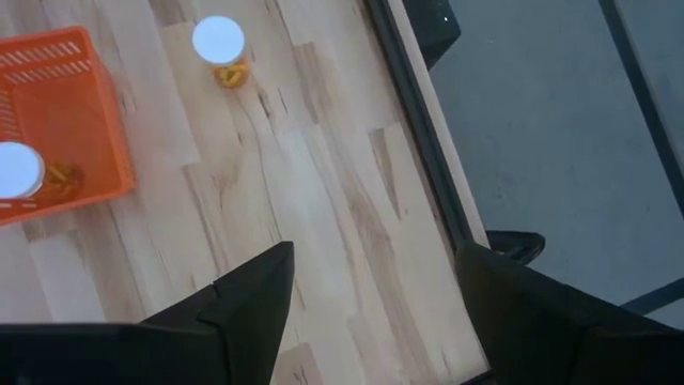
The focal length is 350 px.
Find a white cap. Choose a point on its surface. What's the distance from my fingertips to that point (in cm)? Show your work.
Where the fingertips would meet: pixel (377, 254), depth ≈ 10.9 cm
White cap: pixel (219, 43), depth ≈ 30.6 cm
Ahead = object depth - fingertip depth = 30.6 - 10.9 = 19.7 cm
Right of the fingertips ≈ -12.0 cm
Down from the fingertips ≈ -15.3 cm
Distance = √(ahead² + right² + down²) = √(19.7² + (-12.0)² + (-15.3)²) = 27.7 cm
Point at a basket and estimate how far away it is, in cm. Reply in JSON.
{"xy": [60, 117], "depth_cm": 34.2}
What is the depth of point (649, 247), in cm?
136.4
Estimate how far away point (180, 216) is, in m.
0.352
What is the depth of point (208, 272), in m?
0.352
